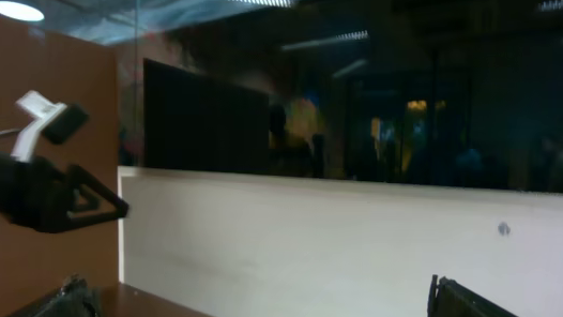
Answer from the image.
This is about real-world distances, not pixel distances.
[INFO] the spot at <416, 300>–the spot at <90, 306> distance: 69.5 centimetres.
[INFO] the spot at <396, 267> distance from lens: 68.6 centimetres.
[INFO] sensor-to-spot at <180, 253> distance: 98.8 centimetres.
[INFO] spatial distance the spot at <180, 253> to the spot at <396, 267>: 60.4 centimetres.
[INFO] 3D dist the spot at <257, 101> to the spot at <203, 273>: 49.4 centimetres.
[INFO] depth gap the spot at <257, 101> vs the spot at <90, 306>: 84.1 centimetres.
